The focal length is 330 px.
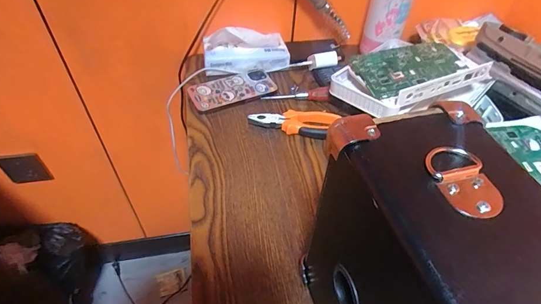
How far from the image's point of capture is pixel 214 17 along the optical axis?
2.020ft

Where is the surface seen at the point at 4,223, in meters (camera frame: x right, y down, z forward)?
(-0.703, 0.190, 0.880)

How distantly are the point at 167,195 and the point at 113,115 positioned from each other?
11.87 inches

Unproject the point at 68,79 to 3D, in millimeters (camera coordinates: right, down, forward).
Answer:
(-446, -159, 749)

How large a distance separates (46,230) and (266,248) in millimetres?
770

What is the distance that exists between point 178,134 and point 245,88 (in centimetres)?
27.8

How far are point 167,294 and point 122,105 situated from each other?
0.597 metres

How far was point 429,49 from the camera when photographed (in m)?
0.528

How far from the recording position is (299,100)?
0.565m

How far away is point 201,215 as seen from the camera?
16.04 inches

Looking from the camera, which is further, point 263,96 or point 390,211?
point 263,96

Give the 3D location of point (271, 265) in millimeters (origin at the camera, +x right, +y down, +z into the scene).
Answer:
(1, 128, 369)

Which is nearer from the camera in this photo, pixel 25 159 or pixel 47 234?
pixel 25 159

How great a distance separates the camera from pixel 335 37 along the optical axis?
0.681m

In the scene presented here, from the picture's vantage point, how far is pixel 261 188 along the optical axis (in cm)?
44.2

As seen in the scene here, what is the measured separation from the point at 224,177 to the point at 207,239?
3.79 inches

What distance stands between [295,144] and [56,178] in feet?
2.203

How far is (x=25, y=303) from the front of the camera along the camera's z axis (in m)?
0.774

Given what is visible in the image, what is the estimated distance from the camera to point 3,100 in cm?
70.2

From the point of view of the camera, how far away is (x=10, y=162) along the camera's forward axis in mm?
764

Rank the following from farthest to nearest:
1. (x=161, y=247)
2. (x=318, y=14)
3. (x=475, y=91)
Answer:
1. (x=161, y=247)
2. (x=318, y=14)
3. (x=475, y=91)

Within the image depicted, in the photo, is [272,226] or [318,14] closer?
[272,226]

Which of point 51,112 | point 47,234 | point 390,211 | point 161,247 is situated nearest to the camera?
point 390,211
